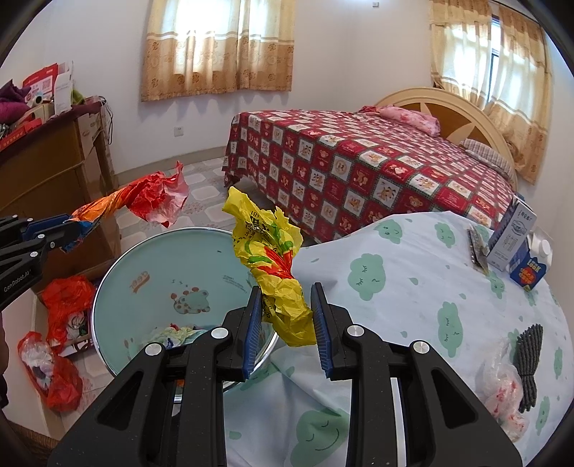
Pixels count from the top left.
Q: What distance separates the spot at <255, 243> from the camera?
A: Its depth is about 5.7in.
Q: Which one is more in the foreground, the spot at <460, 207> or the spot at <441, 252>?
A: That would be the spot at <441, 252>.
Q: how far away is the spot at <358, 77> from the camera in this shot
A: The camera is 90.2in from the spot at <358, 77>.
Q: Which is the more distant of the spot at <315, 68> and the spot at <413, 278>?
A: It's the spot at <315, 68>.
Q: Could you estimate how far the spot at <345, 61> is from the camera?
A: 87.7in.
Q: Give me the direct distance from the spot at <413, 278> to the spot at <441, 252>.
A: roughly 3.9in
